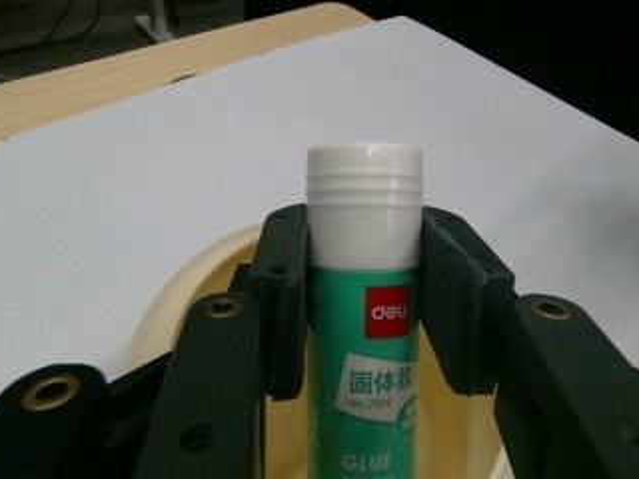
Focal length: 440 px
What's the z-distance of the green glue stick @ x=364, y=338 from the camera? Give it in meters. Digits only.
0.09
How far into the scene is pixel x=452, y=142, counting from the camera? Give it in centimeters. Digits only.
33
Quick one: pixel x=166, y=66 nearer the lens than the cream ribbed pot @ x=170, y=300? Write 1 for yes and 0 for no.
0
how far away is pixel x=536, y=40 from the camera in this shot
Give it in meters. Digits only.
0.69
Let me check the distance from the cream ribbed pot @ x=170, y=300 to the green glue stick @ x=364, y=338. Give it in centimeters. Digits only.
4
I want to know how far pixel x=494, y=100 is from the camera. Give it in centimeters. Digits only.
38
